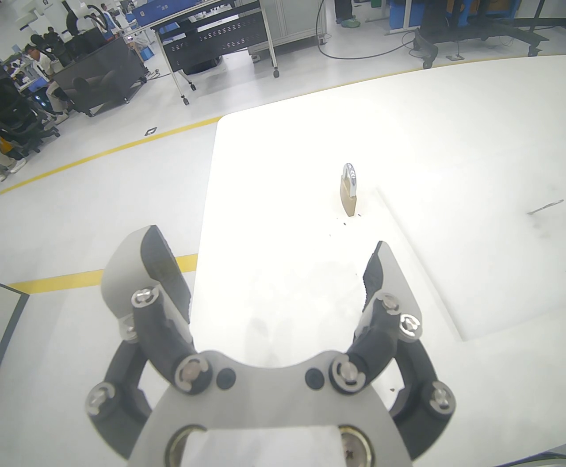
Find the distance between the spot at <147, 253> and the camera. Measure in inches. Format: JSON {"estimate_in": 3.8}
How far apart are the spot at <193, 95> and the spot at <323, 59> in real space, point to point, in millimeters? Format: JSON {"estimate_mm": 1511}
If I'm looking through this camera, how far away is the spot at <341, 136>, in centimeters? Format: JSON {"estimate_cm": 36.9}
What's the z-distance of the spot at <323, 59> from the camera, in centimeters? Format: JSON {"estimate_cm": 222.4}
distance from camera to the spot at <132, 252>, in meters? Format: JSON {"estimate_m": 0.093}
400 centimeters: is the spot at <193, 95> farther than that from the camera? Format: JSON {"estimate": false}
